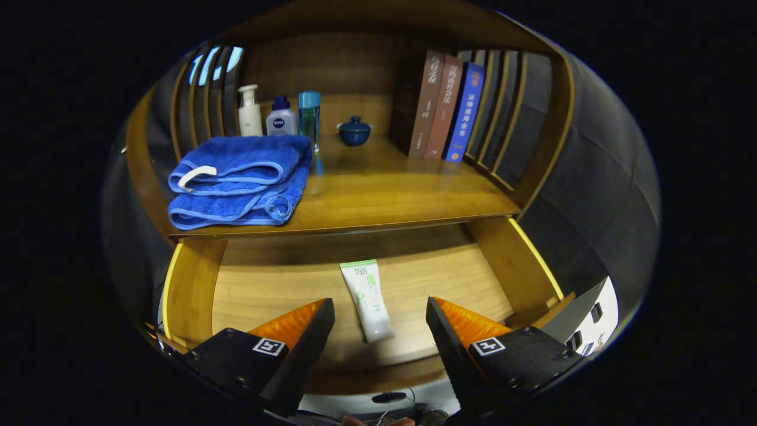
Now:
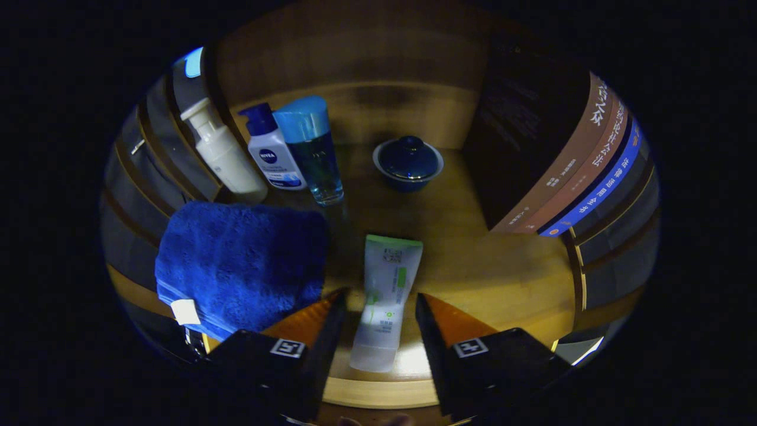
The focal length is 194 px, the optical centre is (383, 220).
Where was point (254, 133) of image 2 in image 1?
[275, 108]
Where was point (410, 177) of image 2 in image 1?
[356, 131]
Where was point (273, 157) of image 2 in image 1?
[281, 123]
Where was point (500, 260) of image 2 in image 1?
[418, 166]
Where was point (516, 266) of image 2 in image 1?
[431, 169]
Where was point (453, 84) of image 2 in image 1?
[378, 94]
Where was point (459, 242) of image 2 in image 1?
[389, 160]
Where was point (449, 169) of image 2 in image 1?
[380, 140]
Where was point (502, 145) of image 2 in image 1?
[403, 115]
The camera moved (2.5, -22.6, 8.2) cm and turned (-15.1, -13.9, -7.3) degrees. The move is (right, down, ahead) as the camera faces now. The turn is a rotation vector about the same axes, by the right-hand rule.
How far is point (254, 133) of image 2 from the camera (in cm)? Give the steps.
In image 1: (275, 108)
Lens distortion: too large to triangulate
Estimated depth ≈ 14.3 cm
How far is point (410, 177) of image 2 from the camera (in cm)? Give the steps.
In image 1: (356, 131)
Lens distortion: too large to triangulate
Estimated depth ≈ 18.6 cm
